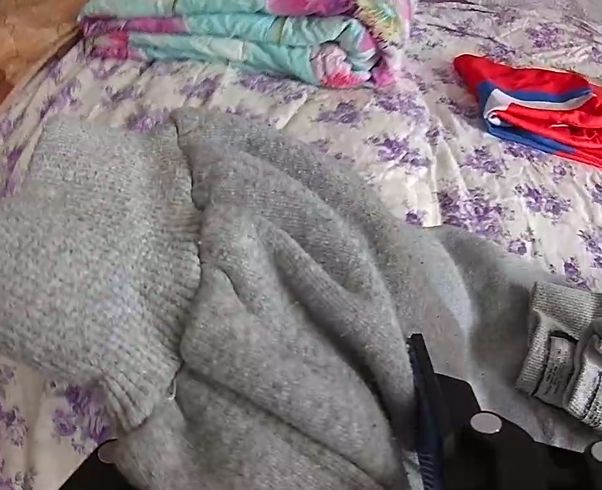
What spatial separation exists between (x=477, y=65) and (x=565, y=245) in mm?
307

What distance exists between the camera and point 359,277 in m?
0.109

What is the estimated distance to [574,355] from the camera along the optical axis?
20.1 centimetres

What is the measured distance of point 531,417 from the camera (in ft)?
0.653

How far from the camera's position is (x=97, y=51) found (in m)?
0.471

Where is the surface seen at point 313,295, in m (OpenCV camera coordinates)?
(0.003, 0.013, 0.101)

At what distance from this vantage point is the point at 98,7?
43.6 cm

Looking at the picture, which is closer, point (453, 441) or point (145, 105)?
point (453, 441)

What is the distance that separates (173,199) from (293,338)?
0.048m

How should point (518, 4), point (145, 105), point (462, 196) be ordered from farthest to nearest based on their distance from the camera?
point (518, 4), point (145, 105), point (462, 196)

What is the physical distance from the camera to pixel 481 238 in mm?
260

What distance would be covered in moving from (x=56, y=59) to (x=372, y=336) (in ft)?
1.883

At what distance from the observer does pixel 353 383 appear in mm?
92

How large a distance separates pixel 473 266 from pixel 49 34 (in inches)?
24.26

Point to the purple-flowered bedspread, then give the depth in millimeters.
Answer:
(524, 185), 364 millimeters

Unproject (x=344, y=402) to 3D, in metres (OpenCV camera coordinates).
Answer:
(0.009, 0.035, 0.085)

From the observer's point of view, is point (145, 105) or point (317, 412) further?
point (145, 105)

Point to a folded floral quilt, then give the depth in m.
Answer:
(263, 10), 0.407 m

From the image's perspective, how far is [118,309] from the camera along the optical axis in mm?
81
